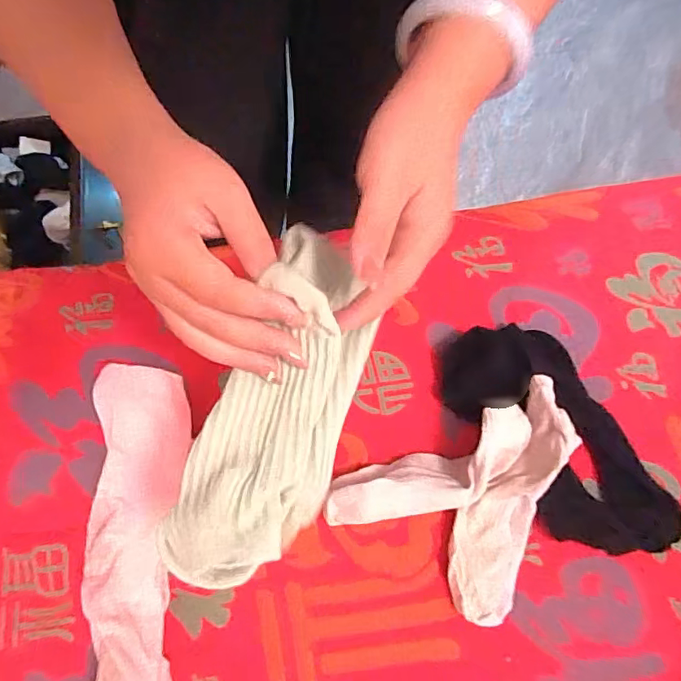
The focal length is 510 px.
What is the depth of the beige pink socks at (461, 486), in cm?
37.3
